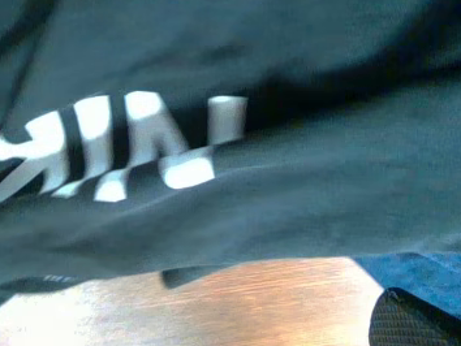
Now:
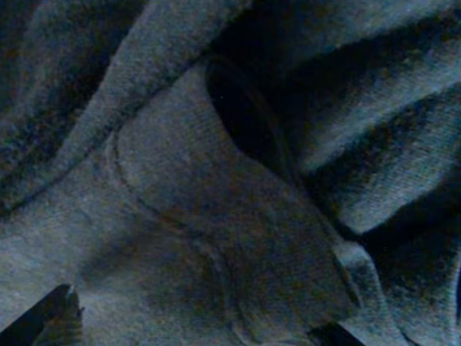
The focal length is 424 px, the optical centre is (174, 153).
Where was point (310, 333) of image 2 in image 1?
on the gripper
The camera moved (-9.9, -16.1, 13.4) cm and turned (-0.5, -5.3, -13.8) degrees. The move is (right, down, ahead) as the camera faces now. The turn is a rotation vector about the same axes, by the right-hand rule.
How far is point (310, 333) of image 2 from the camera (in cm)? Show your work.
In image 1: it moves with the camera, so can't triangulate
Depth by eye: about 7.2 cm
